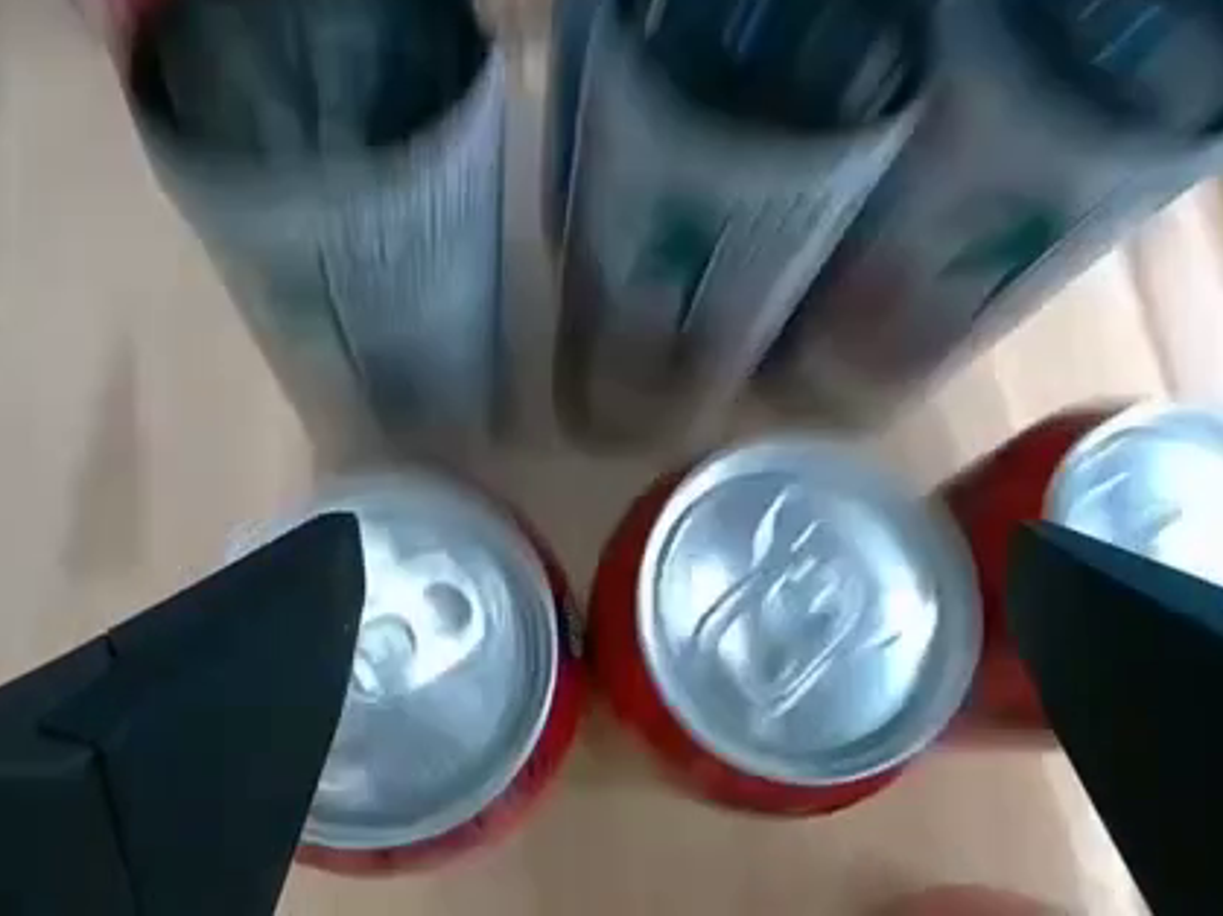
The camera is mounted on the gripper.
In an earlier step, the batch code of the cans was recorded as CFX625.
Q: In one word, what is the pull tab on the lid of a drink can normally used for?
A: Opening
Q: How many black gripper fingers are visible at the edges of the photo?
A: Two
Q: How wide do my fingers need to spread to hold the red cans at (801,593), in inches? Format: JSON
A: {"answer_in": 2.3}
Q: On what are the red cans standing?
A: A light-coloured surface
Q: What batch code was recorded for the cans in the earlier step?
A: CFX625
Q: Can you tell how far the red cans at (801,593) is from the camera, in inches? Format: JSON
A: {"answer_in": 6.0}
